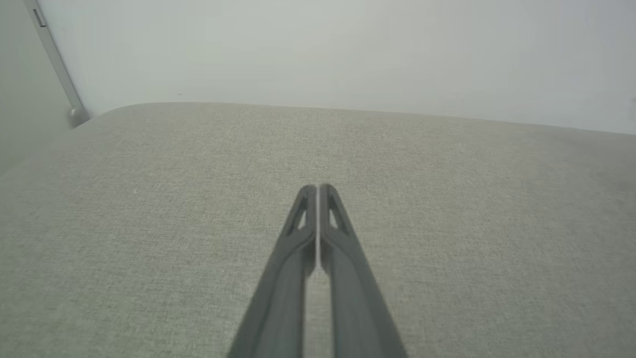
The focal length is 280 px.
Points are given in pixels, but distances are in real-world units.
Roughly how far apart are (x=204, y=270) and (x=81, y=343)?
0.079m

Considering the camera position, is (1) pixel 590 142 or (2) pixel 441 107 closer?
(1) pixel 590 142

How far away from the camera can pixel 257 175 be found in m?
0.288

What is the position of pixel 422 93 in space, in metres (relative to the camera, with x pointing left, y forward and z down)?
(-0.247, 0.630, -0.203)

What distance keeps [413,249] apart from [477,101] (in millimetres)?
567

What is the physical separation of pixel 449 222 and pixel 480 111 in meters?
0.533

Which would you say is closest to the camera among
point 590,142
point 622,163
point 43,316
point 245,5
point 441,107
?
point 43,316

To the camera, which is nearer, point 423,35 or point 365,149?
point 365,149

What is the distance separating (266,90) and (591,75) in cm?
75.7

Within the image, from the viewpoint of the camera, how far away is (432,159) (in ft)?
1.054

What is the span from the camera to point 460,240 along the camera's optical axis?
0.741 ft

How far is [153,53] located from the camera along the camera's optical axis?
0.629 m

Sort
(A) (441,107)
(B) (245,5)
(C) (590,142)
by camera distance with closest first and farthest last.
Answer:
(C) (590,142) → (B) (245,5) → (A) (441,107)

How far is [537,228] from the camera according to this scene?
23.7 centimetres

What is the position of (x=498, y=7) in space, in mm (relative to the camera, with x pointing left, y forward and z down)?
(-363, 516, -346)

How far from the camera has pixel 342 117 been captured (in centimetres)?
43.3

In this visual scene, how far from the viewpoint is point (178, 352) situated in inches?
6.44

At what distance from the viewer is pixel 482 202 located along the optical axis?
0.262m

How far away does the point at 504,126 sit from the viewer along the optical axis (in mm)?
427

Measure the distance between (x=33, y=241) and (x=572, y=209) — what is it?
49.0 centimetres

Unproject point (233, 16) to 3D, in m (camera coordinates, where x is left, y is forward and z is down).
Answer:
(0.178, 0.569, -0.342)

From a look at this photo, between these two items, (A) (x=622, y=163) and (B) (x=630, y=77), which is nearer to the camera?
(A) (x=622, y=163)

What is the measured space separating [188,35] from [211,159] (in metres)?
0.442
